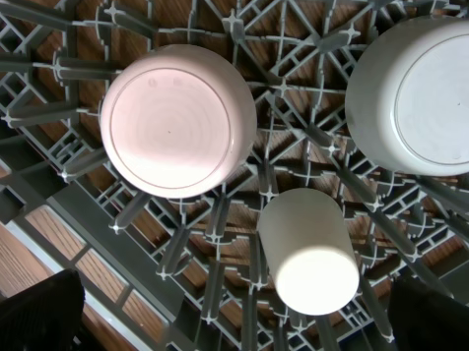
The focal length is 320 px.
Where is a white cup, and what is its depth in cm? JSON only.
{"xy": [305, 239], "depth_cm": 21.6}
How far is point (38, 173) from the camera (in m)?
0.29
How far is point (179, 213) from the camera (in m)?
0.32
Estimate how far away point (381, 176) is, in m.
0.29
